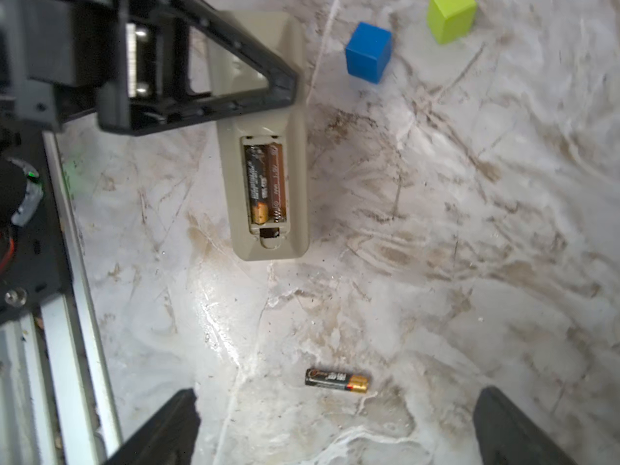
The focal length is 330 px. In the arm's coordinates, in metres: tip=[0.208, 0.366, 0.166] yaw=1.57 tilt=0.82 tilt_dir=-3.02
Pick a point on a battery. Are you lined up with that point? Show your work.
Battery: pixel (337, 380)
Spot straight below the gripper: (361, 369)
Error right in the image: about -0.017 m
Error up in the image: about -0.007 m
Image right, in the arm's axes = (cos(yaw), sin(yaw)) = (cos(1.57), sin(1.57)) = (0.001, 1.000)
Image up, in the arm's axes = (-sin(yaw), cos(yaw)) = (-1.000, 0.001)
Move = error right * image right + error up * image up = -0.017 * (0.001, 1.000) + (-0.007) * (-1.000, 0.001) = (0.007, -0.017) m
New position = tip + move = (0.208, 0.366) + (0.007, -0.017) = (0.215, 0.349) m
Length of the move = sqrt(0.007^2 + (-0.017)^2) = 0.018 m
Lined up (within 0.02 m)? 0.018 < 0.02, so yes
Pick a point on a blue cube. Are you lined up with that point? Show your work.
Blue cube: pixel (369, 45)
Spot straight below the gripper: (361, 369)
Error right in the image: about 0.015 m
Error up in the image: about 0.234 m
Image right, in the arm's axes = (cos(yaw), sin(yaw)) = (cos(1.57), sin(1.57)) = (0.001, 1.000)
Image up, in the arm's axes = (-sin(yaw), cos(yaw)) = (-1.000, 0.001)
Move = error right * image right + error up * image up = 0.015 * (0.001, 1.000) + 0.234 * (-1.000, 0.001) = (-0.234, 0.015) m
New position = tip + move = (0.208, 0.366) + (-0.234, 0.015) = (-0.026, 0.381) m
Length of the move = sqrt((-0.234)^2 + 0.015^2) = 0.234 m
Lined up (within 0.02 m)? 0.234 >= 0.02, so no
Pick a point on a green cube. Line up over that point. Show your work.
Green cube: pixel (451, 11)
Spot straight below the gripper: (361, 369)
Error right in the image: about 0.085 m
Error up in the image: about 0.259 m
Image right, in the arm's axes = (cos(yaw), sin(yaw)) = (cos(1.57), sin(1.57)) = (0.001, 1.000)
Image up, in the arm's axes = (-sin(yaw), cos(yaw)) = (-1.000, 0.001)
Move = error right * image right + error up * image up = 0.085 * (0.001, 1.000) + 0.259 * (-1.000, 0.001) = (-0.259, 0.085) m
New position = tip + move = (0.208, 0.366) + (-0.259, 0.085) = (-0.051, 0.451) m
Length of the move = sqrt((-0.259)^2 + 0.085^2) = 0.273 m
Lined up before the move (within 0.02 m)? 0.273 >= 0.02, so no
